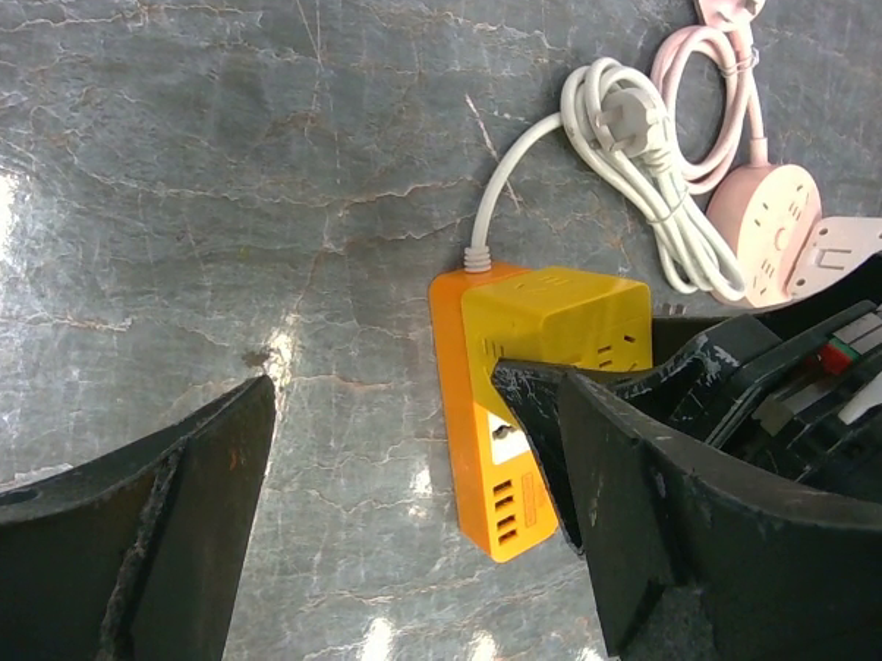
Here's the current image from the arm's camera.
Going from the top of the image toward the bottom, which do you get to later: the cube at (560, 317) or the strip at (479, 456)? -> the strip
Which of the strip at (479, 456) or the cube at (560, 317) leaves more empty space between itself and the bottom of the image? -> the cube
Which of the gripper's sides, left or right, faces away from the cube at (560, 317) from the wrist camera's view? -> left
